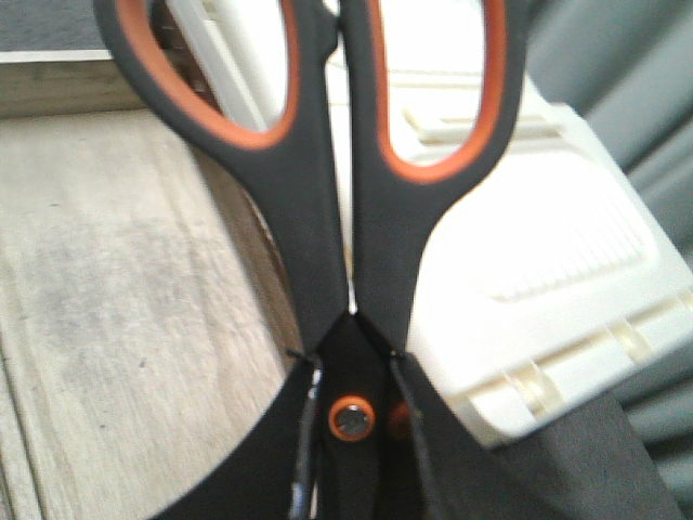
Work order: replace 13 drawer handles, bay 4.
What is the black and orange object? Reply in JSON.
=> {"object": "scissors"}
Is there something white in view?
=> Yes, there is a white plastic object in the background.
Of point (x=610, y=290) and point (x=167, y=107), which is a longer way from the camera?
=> point (x=610, y=290)
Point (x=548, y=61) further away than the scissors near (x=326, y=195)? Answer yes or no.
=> yes
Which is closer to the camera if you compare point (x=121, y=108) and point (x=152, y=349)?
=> point (x=152, y=349)
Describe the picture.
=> A pair of black and orange scissors is held up close to the camera, with a worn wooden surface and a white plastic object behind it.
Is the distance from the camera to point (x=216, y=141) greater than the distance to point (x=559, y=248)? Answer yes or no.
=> no
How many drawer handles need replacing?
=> 13 drawer handles
